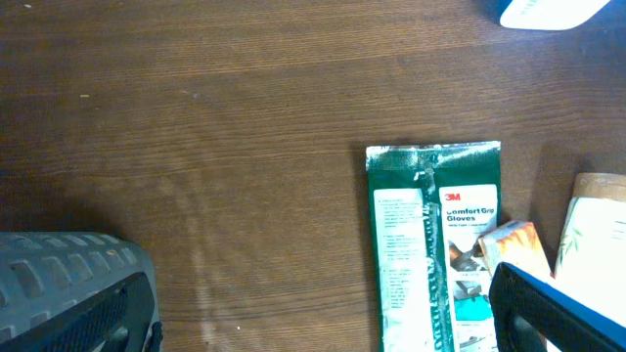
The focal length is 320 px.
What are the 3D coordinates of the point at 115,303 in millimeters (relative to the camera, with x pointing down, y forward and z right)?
(31, 77, -49)

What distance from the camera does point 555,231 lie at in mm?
337

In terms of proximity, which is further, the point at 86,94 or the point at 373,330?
the point at 86,94

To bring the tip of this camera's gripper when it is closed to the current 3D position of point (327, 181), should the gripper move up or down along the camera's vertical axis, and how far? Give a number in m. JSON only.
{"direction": "up", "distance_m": 0.029}

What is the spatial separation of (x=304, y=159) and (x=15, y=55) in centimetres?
35.7

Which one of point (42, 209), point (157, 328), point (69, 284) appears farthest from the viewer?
point (42, 209)

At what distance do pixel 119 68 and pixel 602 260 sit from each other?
53.5cm

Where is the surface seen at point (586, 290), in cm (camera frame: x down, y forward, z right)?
(10.8, 29.6, 25.6)

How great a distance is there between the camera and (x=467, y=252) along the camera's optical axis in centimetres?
32.3

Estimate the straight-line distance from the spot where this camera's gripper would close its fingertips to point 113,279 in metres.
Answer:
0.254

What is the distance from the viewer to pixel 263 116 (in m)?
0.353

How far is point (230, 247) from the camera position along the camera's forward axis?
1.123 ft

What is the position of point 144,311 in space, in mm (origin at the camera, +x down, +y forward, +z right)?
(39, 91, -49)

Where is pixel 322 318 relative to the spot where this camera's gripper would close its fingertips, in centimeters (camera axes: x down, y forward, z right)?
(11.6, 23.9, 0.9)

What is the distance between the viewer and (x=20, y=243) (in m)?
0.229

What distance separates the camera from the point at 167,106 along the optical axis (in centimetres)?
35.6

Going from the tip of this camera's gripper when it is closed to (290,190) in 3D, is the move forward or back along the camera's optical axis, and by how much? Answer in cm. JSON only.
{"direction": "forward", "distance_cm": 25.1}

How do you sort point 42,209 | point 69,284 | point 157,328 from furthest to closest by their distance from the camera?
point 42,209 > point 157,328 > point 69,284

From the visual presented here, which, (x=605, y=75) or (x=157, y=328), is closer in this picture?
(x=157, y=328)

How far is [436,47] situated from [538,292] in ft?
1.132

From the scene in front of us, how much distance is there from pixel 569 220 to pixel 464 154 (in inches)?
4.75

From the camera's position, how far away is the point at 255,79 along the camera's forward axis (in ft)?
1.170

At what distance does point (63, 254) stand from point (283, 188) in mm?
197

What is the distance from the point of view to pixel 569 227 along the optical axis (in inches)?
12.25

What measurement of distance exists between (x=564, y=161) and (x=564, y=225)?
0.242 feet

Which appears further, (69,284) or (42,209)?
(42,209)

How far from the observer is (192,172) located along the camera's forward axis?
1.148 feet
